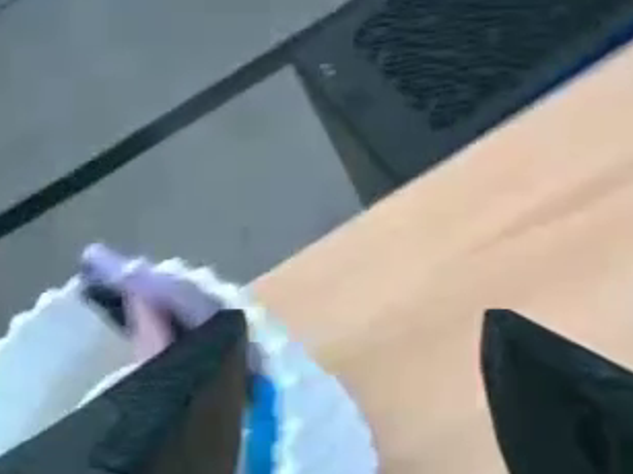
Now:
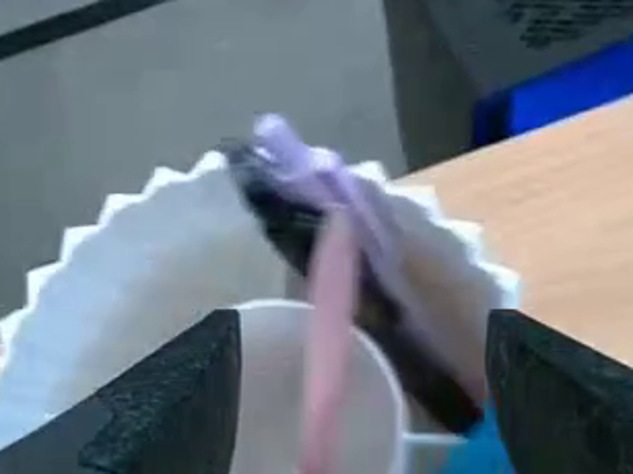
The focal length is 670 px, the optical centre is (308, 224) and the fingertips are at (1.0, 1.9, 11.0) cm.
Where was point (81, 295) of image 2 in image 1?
[9, 389]
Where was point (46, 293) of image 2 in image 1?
out of view
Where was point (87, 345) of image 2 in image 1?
[26, 422]
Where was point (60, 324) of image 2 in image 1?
out of view
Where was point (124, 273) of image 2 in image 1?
[40, 369]
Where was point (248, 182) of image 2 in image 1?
[86, 288]
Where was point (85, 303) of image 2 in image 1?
[14, 395]
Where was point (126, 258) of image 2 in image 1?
[38, 358]
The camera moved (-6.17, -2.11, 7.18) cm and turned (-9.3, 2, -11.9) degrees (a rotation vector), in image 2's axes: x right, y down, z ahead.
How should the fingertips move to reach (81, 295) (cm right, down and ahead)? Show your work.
In image 1: (9, 389)
Lens distortion: small
Without the rotation = (9, 389) rotated by (9.3, -2, 11.9) degrees = (-30, 213)
Parallax in x = -30 - 81 = -111 px
Pixels from centre = -30 - 308 = -338 px
Depth = (focal length * move right - pixels from centre * move ahead) / parallax = (670 * (-6.17) - (-338) * 7.18) / (-111) = (-4133.9 - (-2426.84)) / (-111) = -1707.06 / (-111) = 15.4 cm
Right of the camera = (x - centre x) * depth / focal length = (81 - 308) * 15.4 / 670 = -5.2 cm
Down from the camera = (y - centre y) * depth / focal length = (295 - 224) * 15.4 / 670 = 1.6 cm
From the fingertips = (right, down, depth) - fingertips = (-5.2, 1.6, 15.4) - (1.0, 1.9, 11.0) = (-6.2, -0.3, 4.4) cm
Between the fingers? no
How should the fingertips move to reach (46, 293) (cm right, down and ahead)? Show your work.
In image 1: out of view, so can't triangulate
Depth ~ 15.1 cm
Right of the camera = (x - centre x) * depth / focal length = (46 - 308) * 15.1 / 670 = -5.9 cm
Down from the camera = (y - centre y) * depth / focal length = (293 - 224) * 15.1 / 670 = 1.6 cm
From the fingertips = (right, down, depth) - fingertips = (-5.9, 1.6, 15.1) - (1.0, 1.9, 11.0) = (-6.9, -0.3, 4.1) cm
Between the fingers? no
